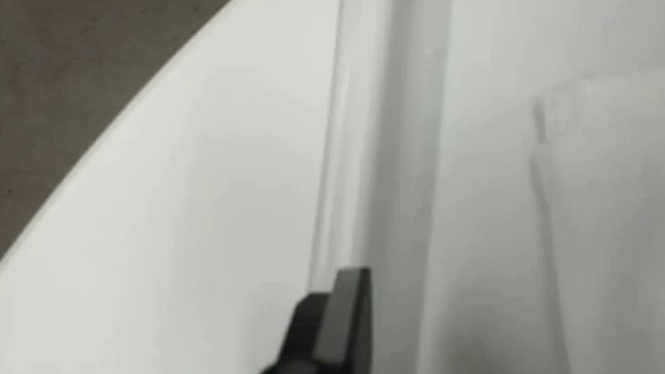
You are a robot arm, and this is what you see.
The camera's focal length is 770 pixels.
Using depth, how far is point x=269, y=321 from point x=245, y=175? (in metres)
0.039

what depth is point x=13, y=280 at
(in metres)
0.211

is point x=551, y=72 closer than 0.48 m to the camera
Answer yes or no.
Yes.

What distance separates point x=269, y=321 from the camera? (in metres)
0.200

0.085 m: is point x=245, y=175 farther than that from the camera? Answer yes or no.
Yes.

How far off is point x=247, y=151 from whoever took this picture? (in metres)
0.210

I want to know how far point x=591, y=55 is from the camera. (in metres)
0.196

